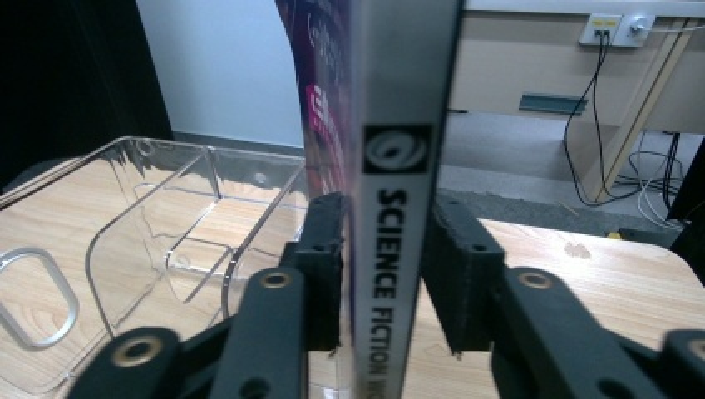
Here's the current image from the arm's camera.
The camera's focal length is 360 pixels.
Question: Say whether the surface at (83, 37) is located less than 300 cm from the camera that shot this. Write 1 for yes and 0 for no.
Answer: 1

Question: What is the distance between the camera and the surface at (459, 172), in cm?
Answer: Around 165.7 cm.

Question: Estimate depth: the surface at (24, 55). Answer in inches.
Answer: Maybe 48.1 in.

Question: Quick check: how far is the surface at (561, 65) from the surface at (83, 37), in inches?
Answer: Best guess: 64.1 in.

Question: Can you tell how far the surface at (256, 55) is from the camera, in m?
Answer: The depth is 1.536 m.

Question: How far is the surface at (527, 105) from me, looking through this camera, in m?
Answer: It's about 1.314 m away.

